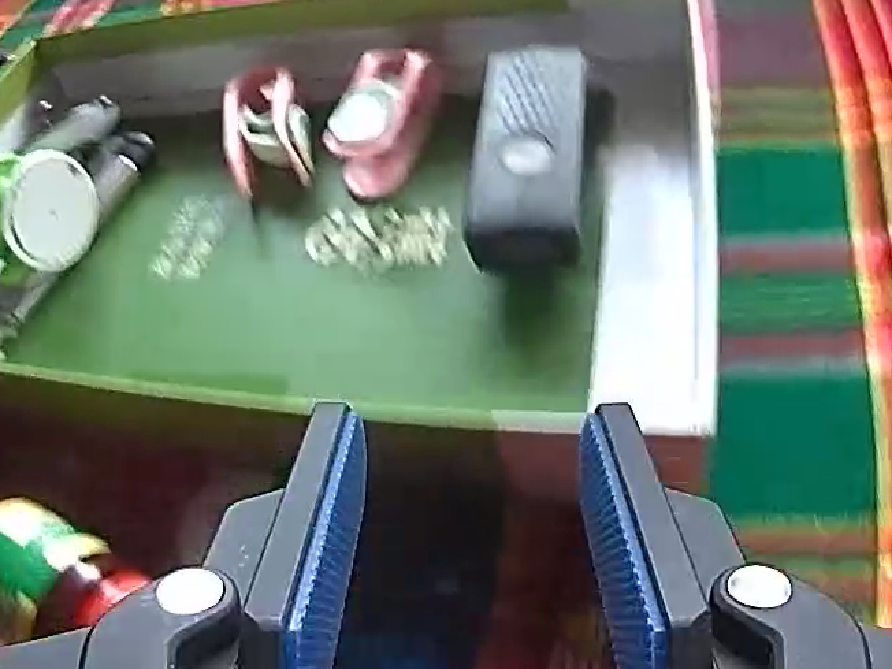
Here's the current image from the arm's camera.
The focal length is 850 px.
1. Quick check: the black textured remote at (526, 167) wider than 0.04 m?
No
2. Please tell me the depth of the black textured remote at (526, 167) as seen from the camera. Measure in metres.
0.202
